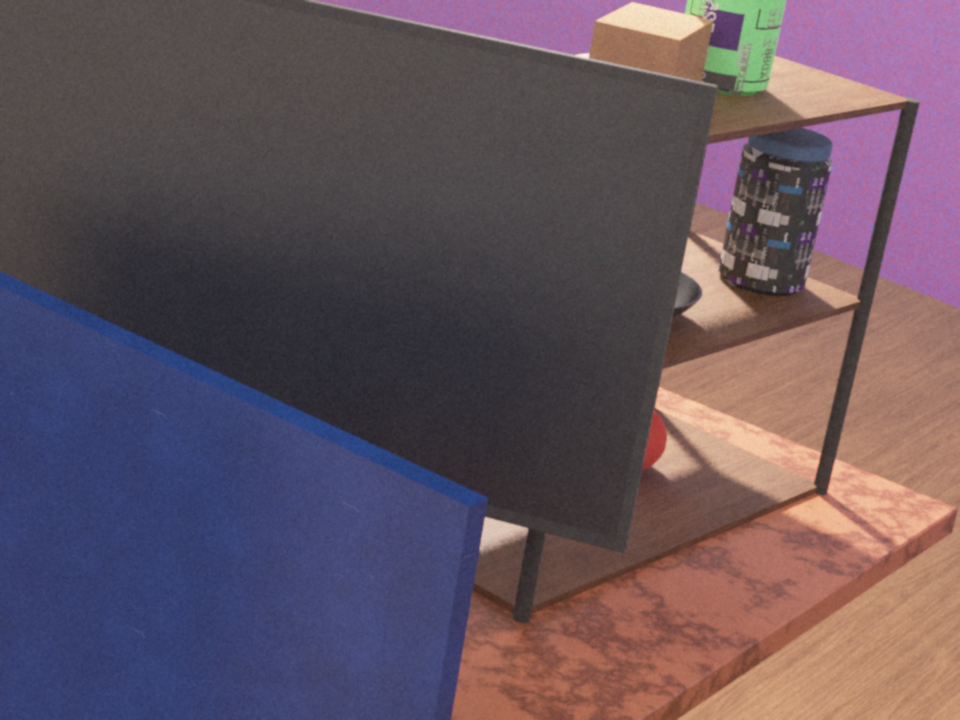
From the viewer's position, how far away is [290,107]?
5.022 feet

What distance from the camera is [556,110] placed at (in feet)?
4.843

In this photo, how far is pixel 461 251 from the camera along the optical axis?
1.532m

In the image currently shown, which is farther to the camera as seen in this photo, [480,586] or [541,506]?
[480,586]

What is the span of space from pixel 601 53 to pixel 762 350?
2981 millimetres

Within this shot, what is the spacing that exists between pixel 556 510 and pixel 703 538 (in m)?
0.354

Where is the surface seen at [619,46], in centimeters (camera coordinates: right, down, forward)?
(11.7, -26.3, 169.3)

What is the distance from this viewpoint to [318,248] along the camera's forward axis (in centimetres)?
156.3

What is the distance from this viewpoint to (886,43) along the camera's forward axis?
5.145m

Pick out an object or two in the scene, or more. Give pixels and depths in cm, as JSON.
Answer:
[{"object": "monitor", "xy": [368, 226], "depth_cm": 154.5}]

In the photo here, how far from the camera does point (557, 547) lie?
1825mm

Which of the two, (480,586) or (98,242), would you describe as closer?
(98,242)

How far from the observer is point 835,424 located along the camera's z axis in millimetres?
2011

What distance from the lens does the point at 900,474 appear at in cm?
407.2

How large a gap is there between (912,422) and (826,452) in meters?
2.396

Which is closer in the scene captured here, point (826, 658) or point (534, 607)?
point (534, 607)

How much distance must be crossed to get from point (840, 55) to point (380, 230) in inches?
153.62

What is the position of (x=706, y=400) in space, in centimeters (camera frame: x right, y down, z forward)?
(48.1, 8.6, 428.6)
